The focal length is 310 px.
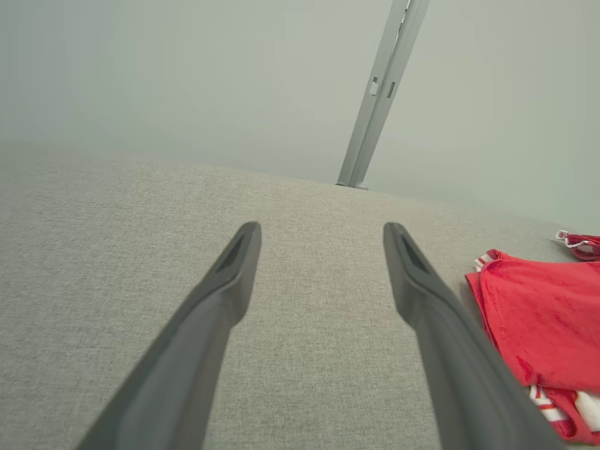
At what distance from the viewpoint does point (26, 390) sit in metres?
0.155

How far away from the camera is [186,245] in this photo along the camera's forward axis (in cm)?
26.2

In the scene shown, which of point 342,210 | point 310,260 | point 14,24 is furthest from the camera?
point 14,24

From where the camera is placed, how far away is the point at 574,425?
19.5 centimetres

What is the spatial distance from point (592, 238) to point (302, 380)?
0.462 metres

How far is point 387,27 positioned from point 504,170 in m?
0.460

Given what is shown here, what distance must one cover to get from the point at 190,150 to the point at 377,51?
1.396 ft

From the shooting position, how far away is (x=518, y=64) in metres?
0.590

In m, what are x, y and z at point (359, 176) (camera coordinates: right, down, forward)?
(0.142, -0.116, 0.722)

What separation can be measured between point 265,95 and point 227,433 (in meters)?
0.571

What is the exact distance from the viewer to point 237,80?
0.578 m

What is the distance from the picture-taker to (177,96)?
582mm

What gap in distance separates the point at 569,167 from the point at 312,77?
2.322 feet

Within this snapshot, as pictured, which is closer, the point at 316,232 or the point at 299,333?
the point at 299,333

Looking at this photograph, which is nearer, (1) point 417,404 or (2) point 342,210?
(1) point 417,404

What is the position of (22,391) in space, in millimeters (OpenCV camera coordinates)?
(-140, 84, 155)

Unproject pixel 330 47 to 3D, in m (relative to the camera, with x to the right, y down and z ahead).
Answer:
(0.059, -0.334, 0.562)

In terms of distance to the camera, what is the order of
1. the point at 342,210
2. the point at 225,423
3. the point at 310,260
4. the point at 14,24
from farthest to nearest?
1. the point at 14,24
2. the point at 342,210
3. the point at 310,260
4. the point at 225,423

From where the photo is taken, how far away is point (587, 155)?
0.729m

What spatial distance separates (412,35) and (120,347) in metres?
0.656

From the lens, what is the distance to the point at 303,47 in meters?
0.556

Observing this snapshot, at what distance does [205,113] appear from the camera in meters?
0.605

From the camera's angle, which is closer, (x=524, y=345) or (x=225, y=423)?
(x=225, y=423)
